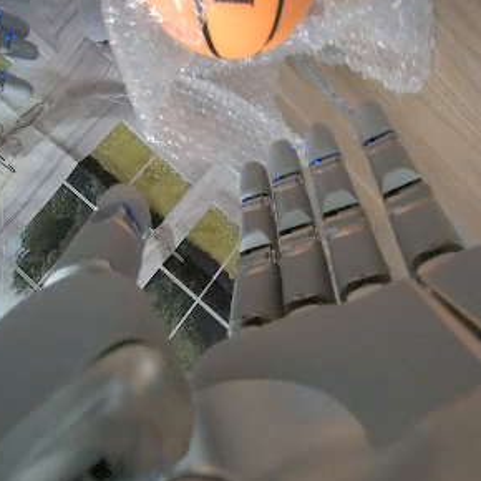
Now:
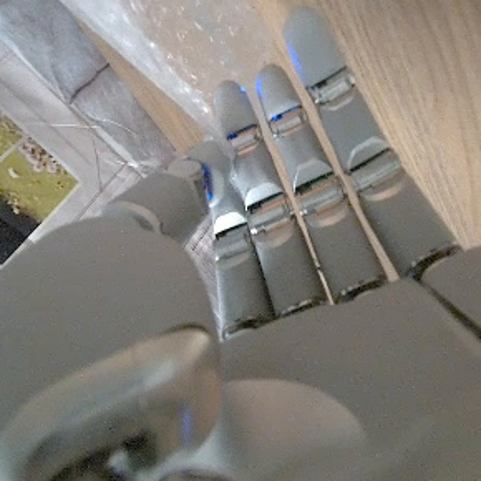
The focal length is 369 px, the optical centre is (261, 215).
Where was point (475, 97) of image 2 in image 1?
out of view
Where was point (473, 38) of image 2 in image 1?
out of view
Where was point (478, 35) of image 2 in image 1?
out of view
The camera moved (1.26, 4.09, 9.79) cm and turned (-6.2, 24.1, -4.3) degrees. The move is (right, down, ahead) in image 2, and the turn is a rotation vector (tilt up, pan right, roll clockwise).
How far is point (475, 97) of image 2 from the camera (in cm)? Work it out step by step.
In image 1: out of view, so can't triangulate
Depth by eye ≈ 18.5 cm
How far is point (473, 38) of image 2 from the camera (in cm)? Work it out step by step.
In image 1: out of view, so can't triangulate
Depth by eye ≈ 16.6 cm
